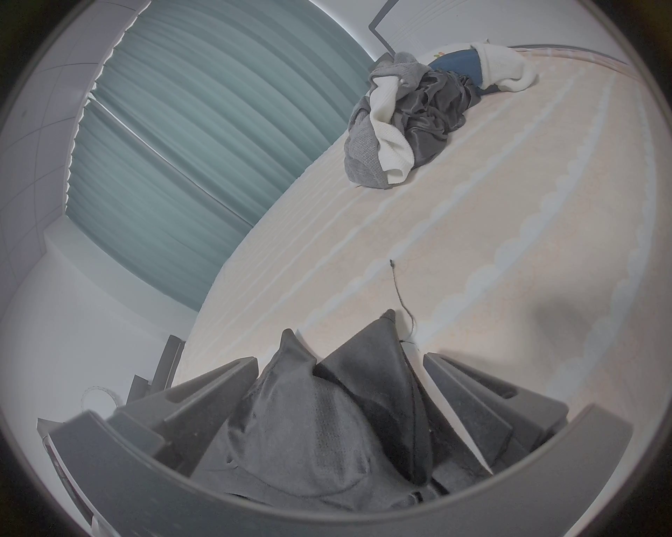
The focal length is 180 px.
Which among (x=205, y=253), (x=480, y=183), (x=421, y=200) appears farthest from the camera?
(x=205, y=253)

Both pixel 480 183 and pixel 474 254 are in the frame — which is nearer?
pixel 474 254

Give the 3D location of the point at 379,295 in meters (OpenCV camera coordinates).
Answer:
(0.038, 0.024, 0.153)

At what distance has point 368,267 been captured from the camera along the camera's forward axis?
182 millimetres

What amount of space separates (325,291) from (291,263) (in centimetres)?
13.9

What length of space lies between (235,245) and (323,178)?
1.525 metres

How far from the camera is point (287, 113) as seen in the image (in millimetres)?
1090

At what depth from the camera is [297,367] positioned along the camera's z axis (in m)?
0.158

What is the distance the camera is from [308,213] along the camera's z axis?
42.2cm

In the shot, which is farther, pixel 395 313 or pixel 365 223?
pixel 365 223

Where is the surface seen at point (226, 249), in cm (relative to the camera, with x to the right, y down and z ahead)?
(-113.4, -20.2, 170.4)

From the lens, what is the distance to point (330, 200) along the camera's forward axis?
0.369 m

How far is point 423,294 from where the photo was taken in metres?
0.125

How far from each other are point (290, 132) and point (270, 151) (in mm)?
219

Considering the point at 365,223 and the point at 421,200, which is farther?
the point at 365,223

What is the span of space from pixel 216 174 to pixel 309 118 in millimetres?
895

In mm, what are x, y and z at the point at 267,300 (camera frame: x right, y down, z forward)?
(-122, 58, 311)

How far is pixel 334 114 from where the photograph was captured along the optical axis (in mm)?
1148

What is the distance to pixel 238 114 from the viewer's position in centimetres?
101.4

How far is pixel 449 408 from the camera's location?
0.241 feet

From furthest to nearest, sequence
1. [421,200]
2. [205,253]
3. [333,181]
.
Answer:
[205,253], [333,181], [421,200]

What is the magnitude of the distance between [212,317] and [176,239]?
1.579 meters

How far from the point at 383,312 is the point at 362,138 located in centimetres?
23.6
